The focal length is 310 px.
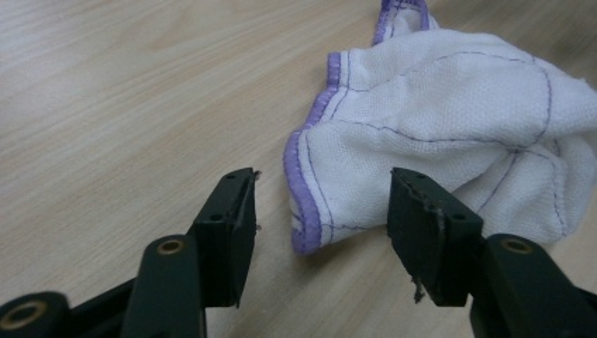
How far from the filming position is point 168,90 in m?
0.150

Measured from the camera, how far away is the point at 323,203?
0.357 ft

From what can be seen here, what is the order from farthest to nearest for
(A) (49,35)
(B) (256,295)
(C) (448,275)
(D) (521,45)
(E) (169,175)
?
(D) (521,45)
(A) (49,35)
(E) (169,175)
(B) (256,295)
(C) (448,275)

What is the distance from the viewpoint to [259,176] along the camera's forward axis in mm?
130

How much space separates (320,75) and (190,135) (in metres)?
0.077

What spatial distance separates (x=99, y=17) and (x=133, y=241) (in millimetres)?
138

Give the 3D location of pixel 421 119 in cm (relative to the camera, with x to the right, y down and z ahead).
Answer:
(4.3, -1.8, 10.8)

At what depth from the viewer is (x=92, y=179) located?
0.399 feet

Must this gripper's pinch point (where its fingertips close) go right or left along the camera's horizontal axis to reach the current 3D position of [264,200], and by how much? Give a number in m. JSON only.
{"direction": "left", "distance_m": 0.024}

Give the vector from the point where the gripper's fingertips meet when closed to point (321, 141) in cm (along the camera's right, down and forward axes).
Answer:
(-0.1, -1.8, 0.4)

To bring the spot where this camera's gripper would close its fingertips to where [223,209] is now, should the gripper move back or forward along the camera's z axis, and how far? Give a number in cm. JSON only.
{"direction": "back", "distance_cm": 4.0}

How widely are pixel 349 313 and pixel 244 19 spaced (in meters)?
0.170

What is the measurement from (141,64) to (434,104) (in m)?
0.142

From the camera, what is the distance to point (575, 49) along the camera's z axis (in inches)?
8.21

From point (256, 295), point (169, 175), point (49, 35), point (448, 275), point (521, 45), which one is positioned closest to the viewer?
point (448, 275)

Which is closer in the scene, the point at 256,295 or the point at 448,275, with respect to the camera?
the point at 448,275

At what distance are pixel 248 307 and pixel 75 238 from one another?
0.067 m

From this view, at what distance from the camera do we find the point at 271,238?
0.118 m

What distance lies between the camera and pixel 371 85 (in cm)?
14.5

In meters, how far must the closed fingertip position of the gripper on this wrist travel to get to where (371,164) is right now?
0.020

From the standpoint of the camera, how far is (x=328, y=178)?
0.113m

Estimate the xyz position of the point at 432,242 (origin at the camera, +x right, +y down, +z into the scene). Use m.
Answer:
(0.031, 0.017, 0.070)

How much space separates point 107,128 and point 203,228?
9.7 centimetres

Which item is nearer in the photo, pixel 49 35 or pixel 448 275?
pixel 448 275

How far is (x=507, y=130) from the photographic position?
9.4cm

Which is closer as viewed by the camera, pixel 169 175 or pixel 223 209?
pixel 223 209

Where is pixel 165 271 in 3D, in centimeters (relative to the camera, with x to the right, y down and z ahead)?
(-2.5, 1.9, 5.7)
